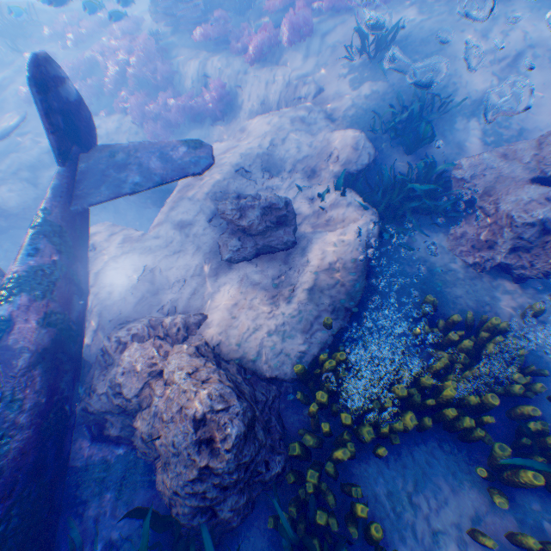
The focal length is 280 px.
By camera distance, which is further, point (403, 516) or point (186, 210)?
point (186, 210)

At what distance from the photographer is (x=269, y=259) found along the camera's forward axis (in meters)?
5.31

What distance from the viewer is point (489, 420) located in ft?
10.7

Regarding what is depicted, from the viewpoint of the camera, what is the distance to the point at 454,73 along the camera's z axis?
24.6 ft

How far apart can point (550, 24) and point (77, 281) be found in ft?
43.2

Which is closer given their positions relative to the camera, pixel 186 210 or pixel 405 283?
pixel 405 283

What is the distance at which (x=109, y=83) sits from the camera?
1280 centimetres

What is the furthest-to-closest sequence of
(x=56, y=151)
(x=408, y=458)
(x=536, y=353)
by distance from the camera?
(x=56, y=151)
(x=536, y=353)
(x=408, y=458)

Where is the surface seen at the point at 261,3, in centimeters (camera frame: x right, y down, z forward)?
(-59, -1131, 1147)

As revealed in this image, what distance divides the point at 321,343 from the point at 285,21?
10776 mm

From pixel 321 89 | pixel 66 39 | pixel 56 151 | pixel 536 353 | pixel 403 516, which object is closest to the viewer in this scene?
pixel 403 516

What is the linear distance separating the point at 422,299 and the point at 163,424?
4.60 m

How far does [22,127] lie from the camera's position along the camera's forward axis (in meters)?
12.8

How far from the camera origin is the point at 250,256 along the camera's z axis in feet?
16.8

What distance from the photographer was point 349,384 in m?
3.66

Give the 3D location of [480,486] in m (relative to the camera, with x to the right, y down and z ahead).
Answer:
(2.55, 2.63, 3.43)

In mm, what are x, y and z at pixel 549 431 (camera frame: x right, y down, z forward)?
(3653, 2082, 3670)

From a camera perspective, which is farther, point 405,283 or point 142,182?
point 405,283

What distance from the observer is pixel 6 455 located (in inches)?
117

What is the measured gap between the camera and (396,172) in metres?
6.88

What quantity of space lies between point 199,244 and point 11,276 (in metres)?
2.93

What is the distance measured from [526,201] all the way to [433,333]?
278 cm

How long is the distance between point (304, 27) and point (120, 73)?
28.6 feet
